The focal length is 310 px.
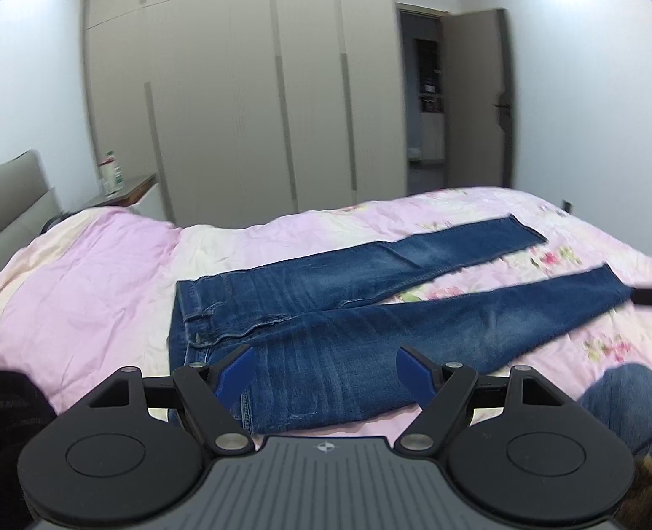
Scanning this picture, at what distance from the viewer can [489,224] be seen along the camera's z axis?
0.873 metres

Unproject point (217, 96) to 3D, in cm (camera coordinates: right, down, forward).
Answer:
(-65.8, -103.6, 164.4)

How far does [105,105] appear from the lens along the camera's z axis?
4.729 ft

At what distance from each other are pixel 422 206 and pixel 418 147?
3.943 metres

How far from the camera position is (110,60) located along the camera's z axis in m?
1.318

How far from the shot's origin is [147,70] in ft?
4.718

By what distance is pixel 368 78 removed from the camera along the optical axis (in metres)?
1.816

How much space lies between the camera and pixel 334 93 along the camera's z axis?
181.0 cm

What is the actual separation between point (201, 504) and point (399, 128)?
227.0 cm

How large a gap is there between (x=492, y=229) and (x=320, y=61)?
5.099 feet

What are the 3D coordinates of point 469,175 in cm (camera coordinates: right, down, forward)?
(135.8, -86.1, 269.2)

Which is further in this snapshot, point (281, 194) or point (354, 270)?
point (281, 194)

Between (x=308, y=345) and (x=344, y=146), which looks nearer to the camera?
(x=308, y=345)

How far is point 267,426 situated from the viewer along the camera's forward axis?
0.343 metres

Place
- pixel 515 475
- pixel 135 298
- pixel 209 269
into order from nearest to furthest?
1. pixel 515 475
2. pixel 135 298
3. pixel 209 269

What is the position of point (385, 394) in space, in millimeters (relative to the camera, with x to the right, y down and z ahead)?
(80, 173, 390)

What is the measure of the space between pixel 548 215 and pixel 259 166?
5.312ft

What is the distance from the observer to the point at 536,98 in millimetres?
1805

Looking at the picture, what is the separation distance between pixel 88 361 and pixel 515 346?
0.746 m

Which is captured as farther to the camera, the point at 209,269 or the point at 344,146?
the point at 344,146

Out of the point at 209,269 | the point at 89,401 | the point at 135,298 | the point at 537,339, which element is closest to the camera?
the point at 89,401

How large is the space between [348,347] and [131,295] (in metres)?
0.509

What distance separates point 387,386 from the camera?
40.1cm
